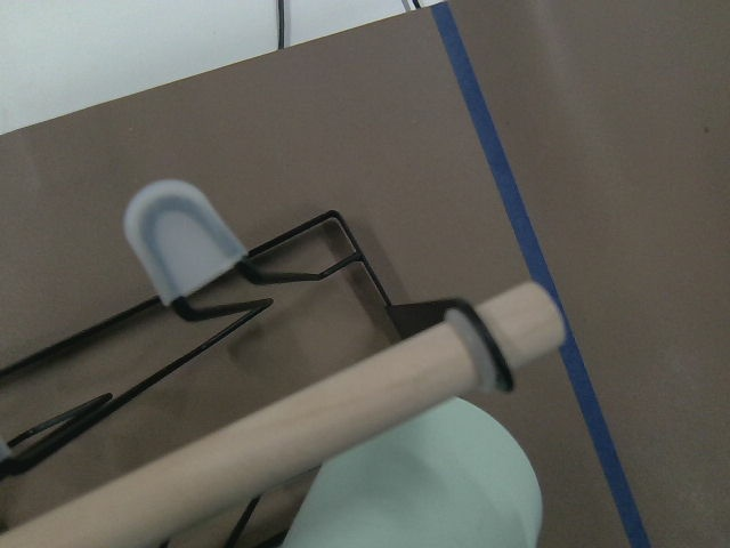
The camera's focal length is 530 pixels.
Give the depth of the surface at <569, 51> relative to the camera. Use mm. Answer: approx. 296 mm
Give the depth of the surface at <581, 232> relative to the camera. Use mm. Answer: approx. 289 mm
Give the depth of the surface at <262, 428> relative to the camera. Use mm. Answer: approx. 92 mm
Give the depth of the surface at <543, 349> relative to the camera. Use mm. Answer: approx. 98 mm
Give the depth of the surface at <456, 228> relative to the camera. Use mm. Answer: approx. 286 mm
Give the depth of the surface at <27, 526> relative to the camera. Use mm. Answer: approx. 92 mm
